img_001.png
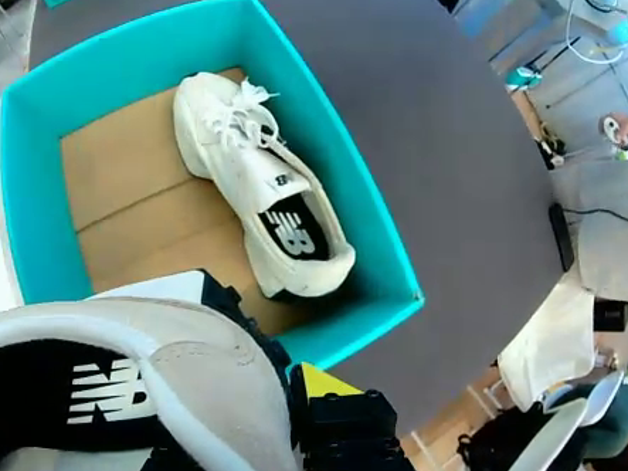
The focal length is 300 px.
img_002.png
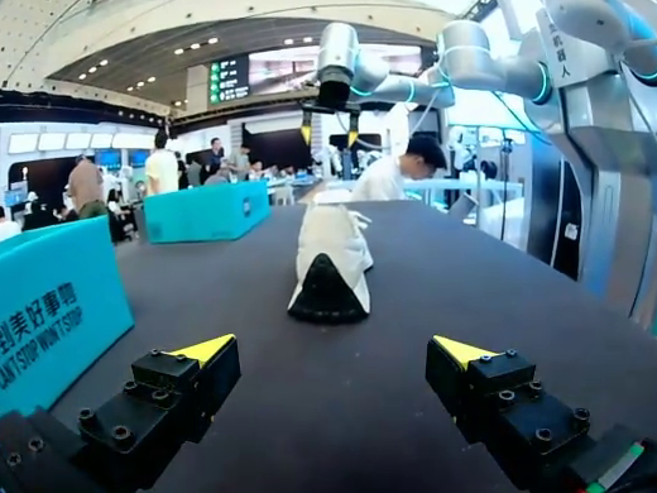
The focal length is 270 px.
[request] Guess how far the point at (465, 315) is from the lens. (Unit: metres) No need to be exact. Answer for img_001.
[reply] Approximately 0.42 metres.
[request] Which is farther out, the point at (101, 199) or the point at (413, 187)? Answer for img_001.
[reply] That would be the point at (413, 187).
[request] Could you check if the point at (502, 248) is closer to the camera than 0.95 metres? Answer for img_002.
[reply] yes
